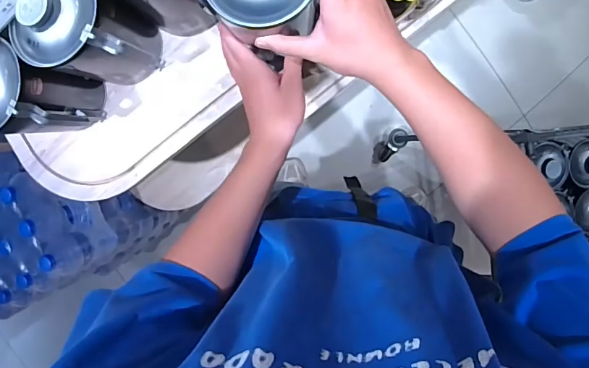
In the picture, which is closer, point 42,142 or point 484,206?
point 484,206

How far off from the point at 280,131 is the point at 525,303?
0.305m

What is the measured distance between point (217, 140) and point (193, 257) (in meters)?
0.562

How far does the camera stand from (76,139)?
605 millimetres

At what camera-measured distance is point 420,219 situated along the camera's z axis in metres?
0.626

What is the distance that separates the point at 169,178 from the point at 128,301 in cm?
66.6

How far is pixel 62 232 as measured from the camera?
0.735 metres

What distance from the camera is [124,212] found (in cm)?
97.4

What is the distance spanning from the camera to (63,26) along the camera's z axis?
0.377m

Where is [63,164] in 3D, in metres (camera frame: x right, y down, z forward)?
(-0.348, -0.023, 0.611)

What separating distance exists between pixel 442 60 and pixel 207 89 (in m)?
1.158

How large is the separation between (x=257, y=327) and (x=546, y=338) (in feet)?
0.714

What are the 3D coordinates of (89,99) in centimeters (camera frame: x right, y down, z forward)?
(-29.5, -11.7, 58.6)

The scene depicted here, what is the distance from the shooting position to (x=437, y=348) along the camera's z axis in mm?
288

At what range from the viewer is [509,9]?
1.417 m

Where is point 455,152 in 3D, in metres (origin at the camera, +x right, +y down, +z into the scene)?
(0.143, -0.026, 0.375)

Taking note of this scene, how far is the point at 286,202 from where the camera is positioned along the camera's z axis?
63.0 cm

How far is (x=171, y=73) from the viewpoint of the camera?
0.593 metres

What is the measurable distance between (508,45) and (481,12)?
15.5 centimetres
